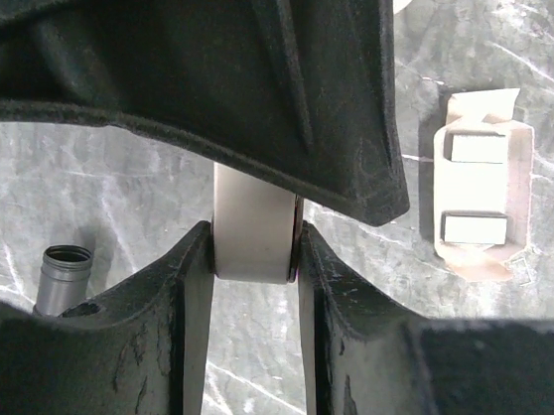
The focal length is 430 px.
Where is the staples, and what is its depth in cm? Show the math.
Location: (479, 147)
Edges: (451, 146), (508, 148)
Apparent size = sqrt((508 - 451)^2 + (148 - 146)^2) = 57 px
Real size ≈ 2.4 cm
Distance from the camera = focal length * real size / apparent size = 430 * 2.4 / 57 = 18.1 cm
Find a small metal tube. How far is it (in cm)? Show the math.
Location: (59, 277)
Edges: (40, 277), (86, 284)
Apparent size = sqrt((86 - 40)^2 + (284 - 277)^2) = 47 px
Real size ≈ 2.2 cm
Distance from the camera = focal length * real size / apparent size = 430 * 2.2 / 47 = 20.1 cm
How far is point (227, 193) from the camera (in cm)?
11.6
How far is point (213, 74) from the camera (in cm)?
8.7
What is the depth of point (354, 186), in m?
0.107
